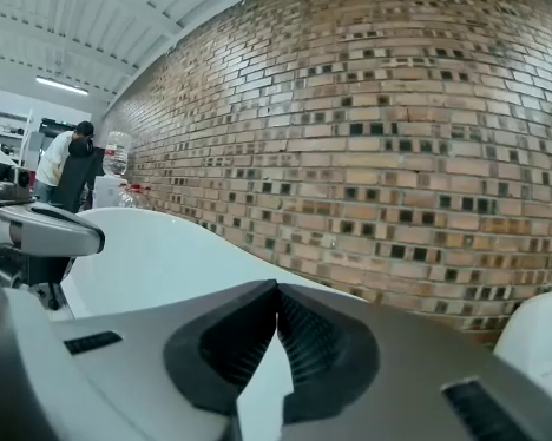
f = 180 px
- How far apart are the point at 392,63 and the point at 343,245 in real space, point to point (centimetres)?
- About 74.7cm
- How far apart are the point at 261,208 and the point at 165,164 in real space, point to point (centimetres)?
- About 93.4cm
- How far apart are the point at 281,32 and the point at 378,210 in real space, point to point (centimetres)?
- About 105.6cm
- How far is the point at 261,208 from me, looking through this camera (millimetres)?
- About 778mm
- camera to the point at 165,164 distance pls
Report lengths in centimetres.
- About 117.3cm
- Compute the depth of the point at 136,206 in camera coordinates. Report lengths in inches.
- About 41.0in
